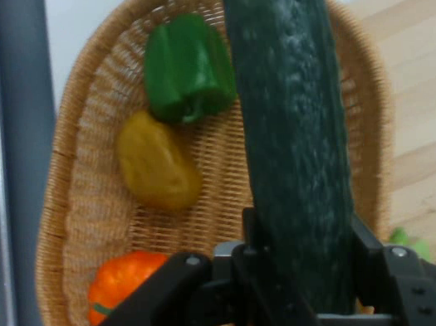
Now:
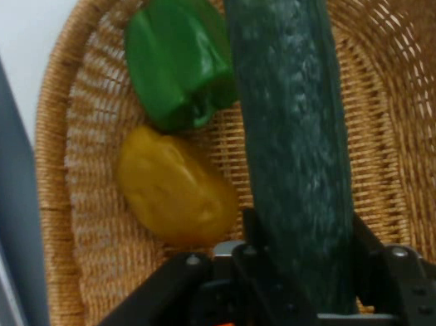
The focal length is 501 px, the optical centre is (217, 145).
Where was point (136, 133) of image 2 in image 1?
[138, 115]
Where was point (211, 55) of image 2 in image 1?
[207, 72]
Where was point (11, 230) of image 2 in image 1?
[18, 168]
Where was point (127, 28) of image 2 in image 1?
[151, 34]
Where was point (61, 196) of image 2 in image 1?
[69, 146]
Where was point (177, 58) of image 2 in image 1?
[181, 67]
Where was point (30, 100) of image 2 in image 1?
[63, 69]
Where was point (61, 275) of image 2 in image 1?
[55, 204]
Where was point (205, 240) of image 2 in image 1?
[169, 207]
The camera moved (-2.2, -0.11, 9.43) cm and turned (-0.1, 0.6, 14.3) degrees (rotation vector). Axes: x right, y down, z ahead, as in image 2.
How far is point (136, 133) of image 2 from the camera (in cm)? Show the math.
In image 1: (138, 115)
Lens distortion: small
Without the rotation = (138, 115) rotated by (0.1, -0.6, -14.3) degrees = (128, 135)
Parallax in x = 128 - 136 = -8 px, too small to triangulate
Depth: about 32.0 cm
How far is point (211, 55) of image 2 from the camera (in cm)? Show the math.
In image 1: (207, 72)
Lens distortion: small
Without the rotation = (207, 72) rotated by (0.1, -0.6, -14.3) degrees = (184, 76)
Parallax in x = 184 - 211 = -27 px
Pixels from centre = 184 - 217 = -33 px
Depth = (focal length * move right - pixels from centre * move ahead) / parallax = (501 * (-2.2) - (-33) * 9.43) / (-27) = (-1102.2 - (-311.19)) / (-27) = -791.01 / (-27) = 29.3 cm
